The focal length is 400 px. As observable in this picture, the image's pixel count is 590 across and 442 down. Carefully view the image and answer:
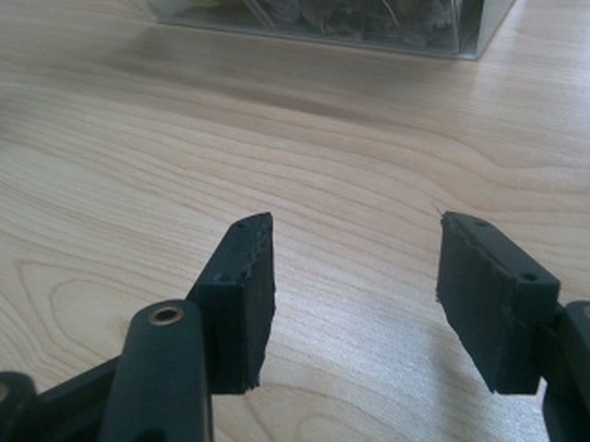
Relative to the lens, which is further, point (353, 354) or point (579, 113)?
point (579, 113)

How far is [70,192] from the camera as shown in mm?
213

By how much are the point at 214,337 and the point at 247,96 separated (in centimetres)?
18.6

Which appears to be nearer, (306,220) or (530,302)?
(530,302)

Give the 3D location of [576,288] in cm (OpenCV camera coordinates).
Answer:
(8.9, 2.1, 12.0)

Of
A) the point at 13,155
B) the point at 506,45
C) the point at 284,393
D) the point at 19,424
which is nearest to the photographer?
the point at 19,424

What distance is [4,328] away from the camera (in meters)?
0.165

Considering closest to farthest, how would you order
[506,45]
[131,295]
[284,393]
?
1. [284,393]
2. [131,295]
3. [506,45]

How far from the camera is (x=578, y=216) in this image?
135mm

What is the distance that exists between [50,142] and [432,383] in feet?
0.815

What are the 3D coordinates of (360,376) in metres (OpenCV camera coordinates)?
(0.020, 0.047, 0.120)

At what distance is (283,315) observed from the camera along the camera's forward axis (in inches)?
5.48

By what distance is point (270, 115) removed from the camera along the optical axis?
217 mm

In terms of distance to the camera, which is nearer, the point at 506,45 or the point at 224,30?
the point at 506,45

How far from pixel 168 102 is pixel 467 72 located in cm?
17.2

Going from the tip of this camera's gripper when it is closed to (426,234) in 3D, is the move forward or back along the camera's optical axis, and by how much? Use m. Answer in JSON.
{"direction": "forward", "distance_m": 0.034}

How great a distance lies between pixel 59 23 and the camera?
0.389 m

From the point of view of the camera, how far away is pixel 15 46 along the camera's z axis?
0.371 metres

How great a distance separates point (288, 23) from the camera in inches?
9.86

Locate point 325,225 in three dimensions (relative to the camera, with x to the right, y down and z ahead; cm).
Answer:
(1.2, 0.2, 16.0)

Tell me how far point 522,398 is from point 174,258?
13.2 cm

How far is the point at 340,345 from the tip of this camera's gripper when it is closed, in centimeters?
3.7

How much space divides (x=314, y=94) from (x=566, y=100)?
4.83 inches

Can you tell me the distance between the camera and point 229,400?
0.125 metres

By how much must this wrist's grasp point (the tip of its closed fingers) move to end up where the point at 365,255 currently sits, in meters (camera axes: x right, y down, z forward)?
(0.009, 0.006, 0.035)

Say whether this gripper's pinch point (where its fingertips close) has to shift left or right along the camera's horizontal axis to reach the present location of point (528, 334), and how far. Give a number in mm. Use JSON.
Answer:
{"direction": "right", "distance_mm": 24}

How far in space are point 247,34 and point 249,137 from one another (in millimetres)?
118
